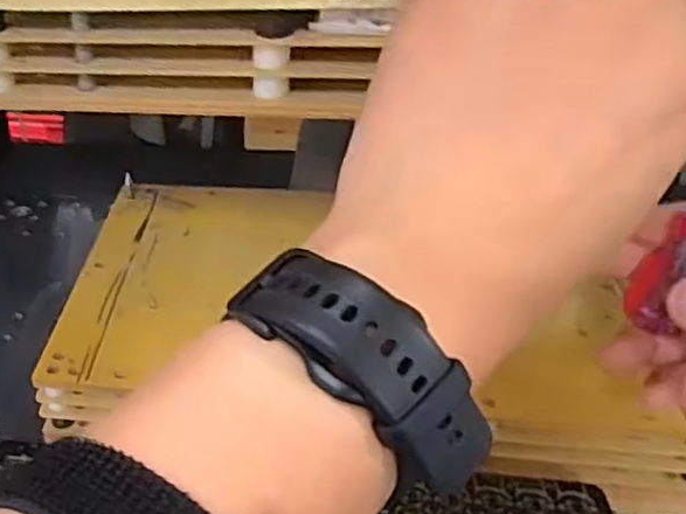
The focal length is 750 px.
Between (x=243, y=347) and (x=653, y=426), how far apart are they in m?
0.227

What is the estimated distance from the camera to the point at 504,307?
7.17 inches

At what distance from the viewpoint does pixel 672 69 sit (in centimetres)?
19.9

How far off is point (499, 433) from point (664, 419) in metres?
0.062

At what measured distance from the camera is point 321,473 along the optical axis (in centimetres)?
14.7

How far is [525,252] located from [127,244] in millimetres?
279

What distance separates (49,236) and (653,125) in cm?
50.8

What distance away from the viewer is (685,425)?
329 millimetres

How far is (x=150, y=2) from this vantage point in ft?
0.779

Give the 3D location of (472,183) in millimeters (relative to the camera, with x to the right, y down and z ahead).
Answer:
(27, -14, 185)

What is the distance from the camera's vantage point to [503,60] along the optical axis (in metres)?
0.195

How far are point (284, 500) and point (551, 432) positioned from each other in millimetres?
219

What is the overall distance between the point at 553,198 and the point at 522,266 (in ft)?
0.056

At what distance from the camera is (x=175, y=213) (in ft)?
1.479

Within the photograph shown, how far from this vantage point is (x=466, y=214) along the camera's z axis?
7.18 inches

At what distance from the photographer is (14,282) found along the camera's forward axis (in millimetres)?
554

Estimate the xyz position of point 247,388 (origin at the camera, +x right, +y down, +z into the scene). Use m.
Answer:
(-0.020, 0.027, 0.154)

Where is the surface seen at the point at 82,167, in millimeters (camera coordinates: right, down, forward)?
(-294, -100, 835)
